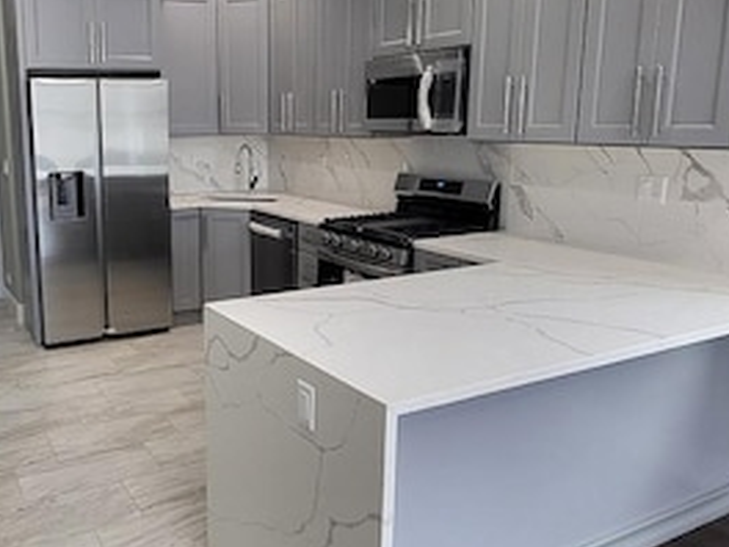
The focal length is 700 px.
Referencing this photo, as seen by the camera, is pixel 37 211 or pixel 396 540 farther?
pixel 37 211

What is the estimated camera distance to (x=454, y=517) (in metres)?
2.13

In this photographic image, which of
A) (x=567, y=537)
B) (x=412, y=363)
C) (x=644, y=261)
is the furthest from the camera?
(x=644, y=261)

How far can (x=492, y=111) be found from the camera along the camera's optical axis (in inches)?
132

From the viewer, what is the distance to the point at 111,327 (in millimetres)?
4541

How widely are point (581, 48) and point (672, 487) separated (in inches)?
66.1

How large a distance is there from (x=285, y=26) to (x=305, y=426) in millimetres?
3560

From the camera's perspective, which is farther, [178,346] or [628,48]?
[178,346]

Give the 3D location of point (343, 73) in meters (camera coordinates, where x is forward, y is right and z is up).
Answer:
(4.27, -0.18, 1.22)

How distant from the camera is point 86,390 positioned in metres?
3.72

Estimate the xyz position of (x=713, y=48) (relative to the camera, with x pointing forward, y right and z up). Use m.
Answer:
(2.66, 1.12, 0.77)

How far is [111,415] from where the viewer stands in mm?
3432

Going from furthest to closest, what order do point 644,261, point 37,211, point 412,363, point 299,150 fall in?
point 299,150 → point 37,211 → point 644,261 → point 412,363

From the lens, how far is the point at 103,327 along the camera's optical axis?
451cm

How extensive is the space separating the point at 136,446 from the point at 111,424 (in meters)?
0.28

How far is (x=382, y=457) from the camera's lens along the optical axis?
1.59 metres

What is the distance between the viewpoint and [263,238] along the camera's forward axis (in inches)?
183

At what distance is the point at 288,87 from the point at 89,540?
10.7 ft

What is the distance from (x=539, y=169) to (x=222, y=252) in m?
2.27

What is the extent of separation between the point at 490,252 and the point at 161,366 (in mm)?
2104

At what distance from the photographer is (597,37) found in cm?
294

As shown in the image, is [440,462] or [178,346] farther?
[178,346]

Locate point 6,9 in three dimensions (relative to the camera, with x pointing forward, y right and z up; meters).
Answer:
(4.08, -2.33, 1.71)
